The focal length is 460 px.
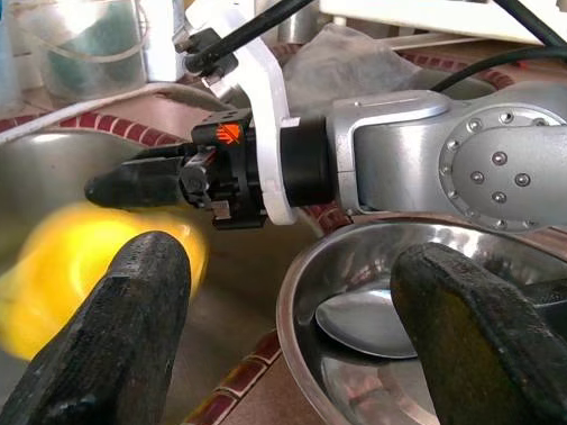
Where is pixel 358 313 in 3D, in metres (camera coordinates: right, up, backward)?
(0.033, -0.045, -0.204)

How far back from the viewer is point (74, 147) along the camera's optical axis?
41.4 centimetres

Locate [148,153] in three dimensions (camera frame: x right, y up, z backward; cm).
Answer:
(-7.5, 3.3, -24.9)

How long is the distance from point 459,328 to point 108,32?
42.8 cm

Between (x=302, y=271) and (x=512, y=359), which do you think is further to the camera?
(x=302, y=271)

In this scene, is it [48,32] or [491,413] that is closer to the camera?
[491,413]

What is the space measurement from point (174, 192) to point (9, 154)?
0.24 metres

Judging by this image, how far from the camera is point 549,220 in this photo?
0.18 m

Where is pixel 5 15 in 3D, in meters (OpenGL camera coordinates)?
(-0.241, 0.171, -0.381)

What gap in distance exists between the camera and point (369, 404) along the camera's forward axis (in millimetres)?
168

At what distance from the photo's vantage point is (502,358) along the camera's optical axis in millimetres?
65

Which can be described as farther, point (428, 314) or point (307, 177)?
point (307, 177)

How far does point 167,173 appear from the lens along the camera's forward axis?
0.23 metres

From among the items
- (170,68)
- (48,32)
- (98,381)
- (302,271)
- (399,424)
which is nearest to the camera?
(98,381)

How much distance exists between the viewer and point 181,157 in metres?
0.23

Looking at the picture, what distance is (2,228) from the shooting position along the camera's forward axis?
40.1 cm

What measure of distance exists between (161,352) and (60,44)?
0.40 m

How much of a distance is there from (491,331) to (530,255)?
0.18 m

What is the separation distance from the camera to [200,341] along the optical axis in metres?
0.37

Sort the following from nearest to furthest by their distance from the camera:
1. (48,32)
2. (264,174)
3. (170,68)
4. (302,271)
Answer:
(302,271), (264,174), (48,32), (170,68)

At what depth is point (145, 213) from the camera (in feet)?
0.83

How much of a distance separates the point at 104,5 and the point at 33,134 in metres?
0.13

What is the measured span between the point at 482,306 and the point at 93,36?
42.4cm
